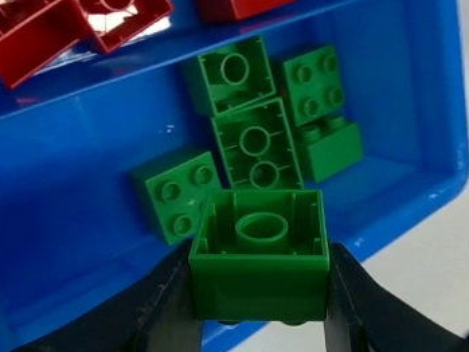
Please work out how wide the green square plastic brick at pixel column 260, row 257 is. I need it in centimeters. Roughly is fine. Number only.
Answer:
3
